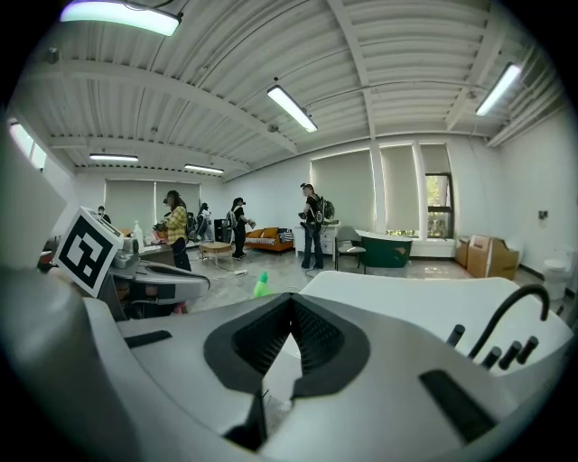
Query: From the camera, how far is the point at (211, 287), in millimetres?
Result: 1783 mm
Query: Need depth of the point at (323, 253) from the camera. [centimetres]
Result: 291.5 cm
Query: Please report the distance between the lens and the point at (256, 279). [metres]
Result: 2.091 m
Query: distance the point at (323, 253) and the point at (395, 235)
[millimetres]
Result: 1496 mm
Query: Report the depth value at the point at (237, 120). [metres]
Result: 1.774 m
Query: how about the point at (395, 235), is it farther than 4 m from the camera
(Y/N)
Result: N
